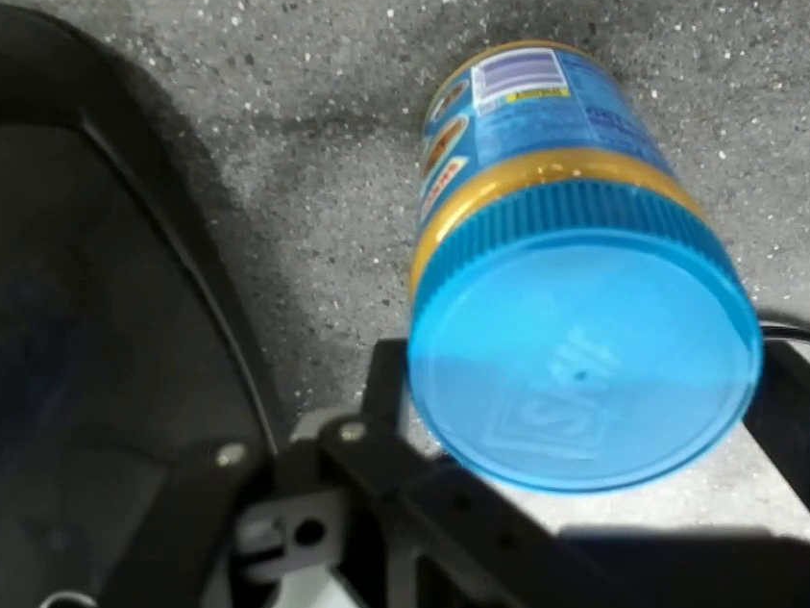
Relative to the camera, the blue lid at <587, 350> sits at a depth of 14.1 centimetres.
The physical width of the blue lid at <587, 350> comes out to 6.9 centimetres.
